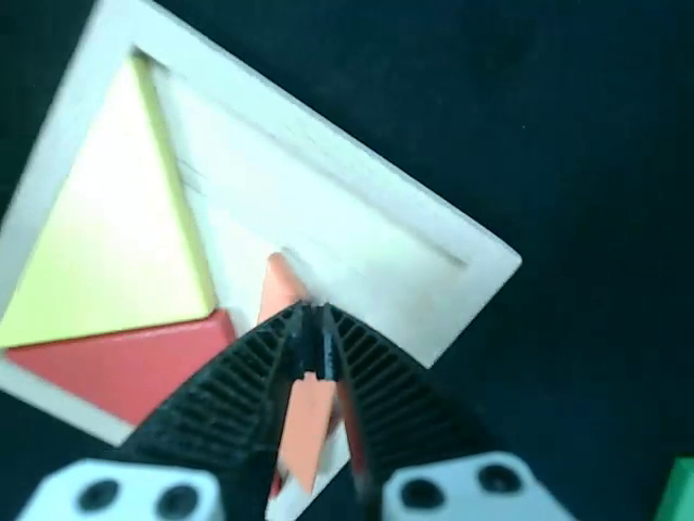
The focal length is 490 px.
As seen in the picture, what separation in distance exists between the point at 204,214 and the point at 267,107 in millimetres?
35

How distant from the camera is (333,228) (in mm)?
139

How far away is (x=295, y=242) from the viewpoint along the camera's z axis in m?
0.140

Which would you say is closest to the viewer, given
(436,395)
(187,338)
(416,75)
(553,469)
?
(436,395)

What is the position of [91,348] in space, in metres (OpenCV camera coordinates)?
(-0.074, 0.029, 0.147)

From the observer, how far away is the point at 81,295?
0.142 meters

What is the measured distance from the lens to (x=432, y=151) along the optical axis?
0.432 feet

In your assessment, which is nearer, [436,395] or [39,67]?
[436,395]

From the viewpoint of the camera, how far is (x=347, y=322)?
122mm

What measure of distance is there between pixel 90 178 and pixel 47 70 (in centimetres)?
2.9

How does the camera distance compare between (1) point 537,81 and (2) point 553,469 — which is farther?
(2) point 553,469

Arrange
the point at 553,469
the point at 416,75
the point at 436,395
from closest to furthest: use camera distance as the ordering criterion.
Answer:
the point at 436,395 → the point at 416,75 → the point at 553,469

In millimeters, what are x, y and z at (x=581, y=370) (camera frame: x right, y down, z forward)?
(76, 37, 156)

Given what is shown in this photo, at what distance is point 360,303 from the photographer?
147mm

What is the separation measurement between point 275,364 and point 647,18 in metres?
0.121

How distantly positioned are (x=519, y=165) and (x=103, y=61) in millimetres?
109

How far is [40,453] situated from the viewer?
0.550ft

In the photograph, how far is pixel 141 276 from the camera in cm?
14.0

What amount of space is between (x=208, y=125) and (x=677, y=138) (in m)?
0.123

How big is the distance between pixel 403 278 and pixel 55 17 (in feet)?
0.369

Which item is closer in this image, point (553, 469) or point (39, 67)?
point (39, 67)

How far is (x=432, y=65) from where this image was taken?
124 millimetres

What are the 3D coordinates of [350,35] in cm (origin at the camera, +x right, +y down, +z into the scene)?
(0.2, -5.4, 12.2)
